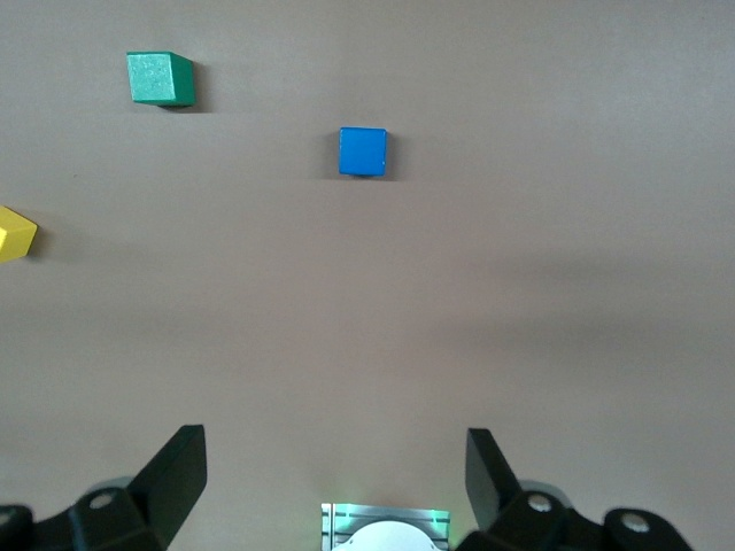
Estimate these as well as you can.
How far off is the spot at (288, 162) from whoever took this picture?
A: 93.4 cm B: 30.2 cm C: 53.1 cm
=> C
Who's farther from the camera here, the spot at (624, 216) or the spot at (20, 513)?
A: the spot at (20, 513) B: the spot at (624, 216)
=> B
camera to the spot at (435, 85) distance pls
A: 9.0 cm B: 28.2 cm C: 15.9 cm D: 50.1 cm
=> D
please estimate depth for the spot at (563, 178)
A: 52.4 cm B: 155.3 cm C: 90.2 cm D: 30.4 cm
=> A
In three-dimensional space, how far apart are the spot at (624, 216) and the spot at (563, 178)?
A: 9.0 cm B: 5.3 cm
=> A
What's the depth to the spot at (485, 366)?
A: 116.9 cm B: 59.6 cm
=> B
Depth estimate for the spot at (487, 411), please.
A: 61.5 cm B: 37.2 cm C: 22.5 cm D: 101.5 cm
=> A
